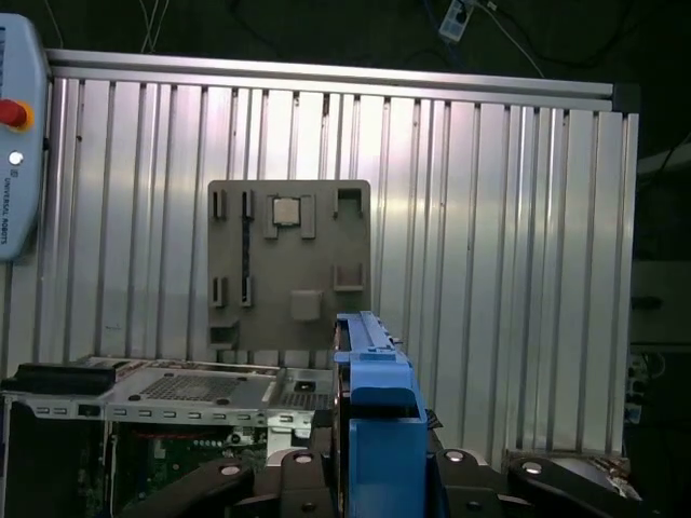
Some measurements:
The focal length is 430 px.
viewer distance to the slatted metal table near (486, 216) (inches): 22.1
spatial distance the open computer case near (163, 390) to the slatted metal table near (486, 216) (inches): 17.1
the disk near (373, 378) compared to the open computer case near (163, 390), nearer: disk
the spot at pixel (447, 482) depth (from camera) (inches): 4.0
the spot at pixel (551, 67) z-depth (inches): 55.8
